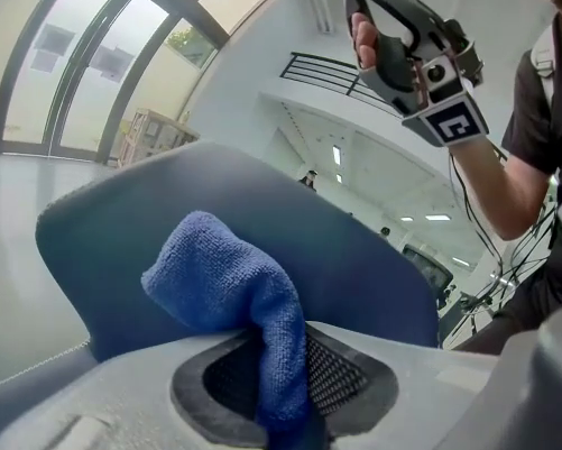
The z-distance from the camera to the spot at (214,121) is 270.4 cm.
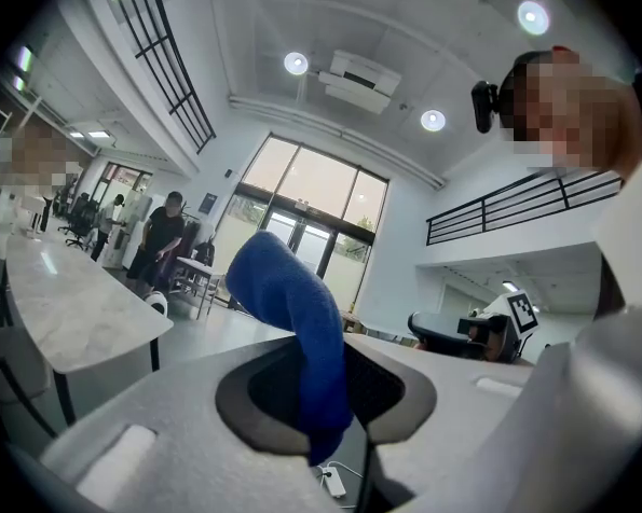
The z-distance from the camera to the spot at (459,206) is 276.6 cm.
